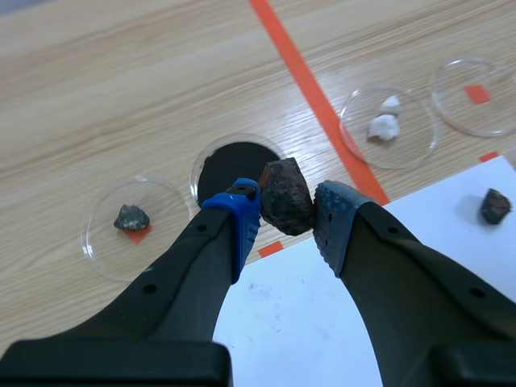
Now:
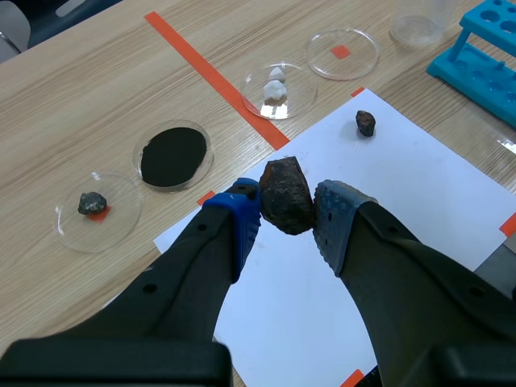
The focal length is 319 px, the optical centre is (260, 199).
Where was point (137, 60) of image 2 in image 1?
[219, 35]
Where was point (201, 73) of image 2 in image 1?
[294, 76]
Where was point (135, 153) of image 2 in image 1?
[195, 163]
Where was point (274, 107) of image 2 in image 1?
[378, 149]
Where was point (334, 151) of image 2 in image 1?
[443, 233]
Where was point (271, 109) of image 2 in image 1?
[373, 150]
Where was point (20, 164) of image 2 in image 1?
[57, 137]
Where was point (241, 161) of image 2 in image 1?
hidden
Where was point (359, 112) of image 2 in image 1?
[491, 192]
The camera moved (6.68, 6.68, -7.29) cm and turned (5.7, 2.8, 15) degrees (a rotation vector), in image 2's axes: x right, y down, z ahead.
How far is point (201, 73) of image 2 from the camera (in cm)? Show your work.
Same point in image 1: (294, 76)
Lens distortion: small
Without the rotation = (294, 76) rotated by (-5.7, -2.8, -15) degrees = (250, 109)
Disparity in x = 250 - 201 = 49 px
Pixels from centre = 250 - 260 = -10 px
Depth = (focal length * move right - pixels from centre * move ahead) / disparity = (319 * 6.68 - (-10) * (-7.29)) / 49 = (2130.92 - 72.9) / 49 = 2058.02 / 49 = 42.0 cm
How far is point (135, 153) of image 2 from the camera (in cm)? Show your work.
Same point in image 1: (195, 163)
Lens distortion: small
Without the rotation = (195, 163) rotated by (-5.7, -2.8, -15) degrees = (176, 214)
Disparity in y = 214 - 153 = 61 px
Pixels from centre = 214 - 199 = 15 px
Depth = (focal length * move down - pixels from centre * move ahead) / disparity = (319 * 6.68 - 15 * (-7.29)) / 61 = (2130.92 - (-109.35)) / 61 = 2240.27 / 61 = 36.7 cm
